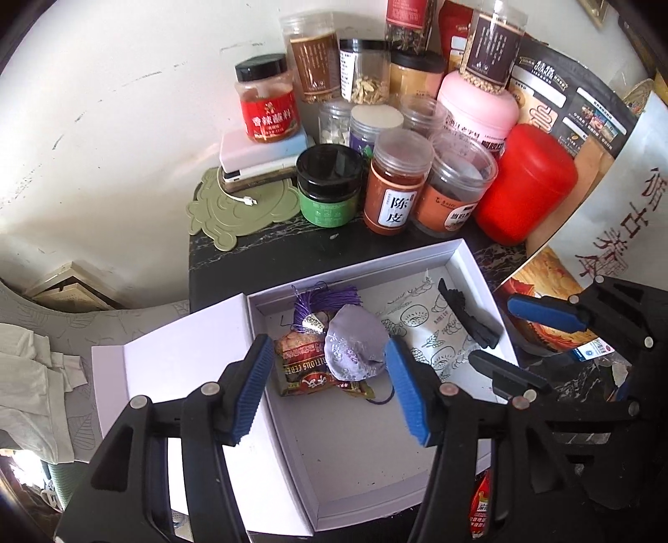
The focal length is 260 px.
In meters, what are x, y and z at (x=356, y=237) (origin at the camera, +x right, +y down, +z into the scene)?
(0.035, -0.050, 0.344)

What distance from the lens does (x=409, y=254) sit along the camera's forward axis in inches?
10.80

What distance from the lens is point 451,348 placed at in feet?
0.827

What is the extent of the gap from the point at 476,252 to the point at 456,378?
7.28 inches

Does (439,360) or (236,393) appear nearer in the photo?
(236,393)

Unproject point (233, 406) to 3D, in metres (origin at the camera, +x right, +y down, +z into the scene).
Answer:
(-0.030, 0.041, 0.068)

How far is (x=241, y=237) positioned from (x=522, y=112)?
0.453 metres

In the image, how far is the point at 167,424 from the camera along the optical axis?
0.059 metres

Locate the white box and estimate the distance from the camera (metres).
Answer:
[355,267], 0.268 metres

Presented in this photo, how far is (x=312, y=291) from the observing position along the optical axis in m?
0.274

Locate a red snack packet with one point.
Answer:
[309,370]

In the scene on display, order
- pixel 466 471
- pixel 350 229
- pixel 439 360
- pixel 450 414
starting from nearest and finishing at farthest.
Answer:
pixel 466 471
pixel 450 414
pixel 439 360
pixel 350 229

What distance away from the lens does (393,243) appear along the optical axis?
1.104ft

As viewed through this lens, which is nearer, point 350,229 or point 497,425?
point 497,425

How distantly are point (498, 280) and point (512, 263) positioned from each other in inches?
1.77

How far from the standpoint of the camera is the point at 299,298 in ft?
0.894

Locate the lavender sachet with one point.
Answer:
(355, 349)

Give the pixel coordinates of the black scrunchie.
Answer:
(470,315)

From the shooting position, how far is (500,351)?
0.239 meters

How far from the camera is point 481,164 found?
25.4 cm

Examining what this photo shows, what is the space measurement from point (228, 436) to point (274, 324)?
0.237 meters
